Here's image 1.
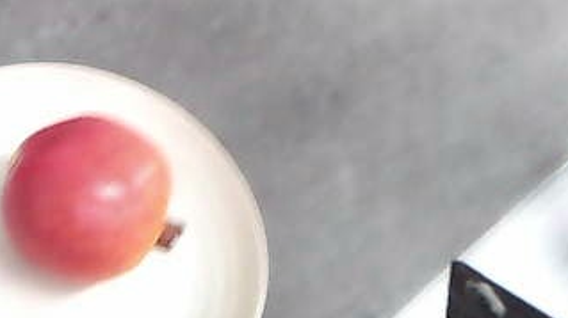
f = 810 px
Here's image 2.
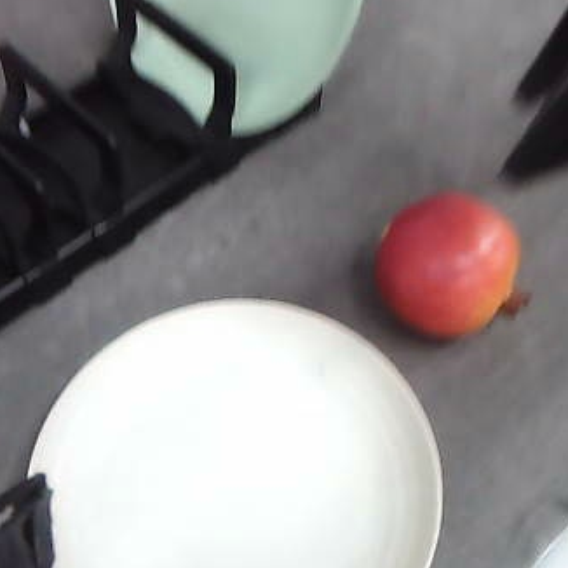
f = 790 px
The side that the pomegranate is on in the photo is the right.
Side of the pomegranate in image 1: left.
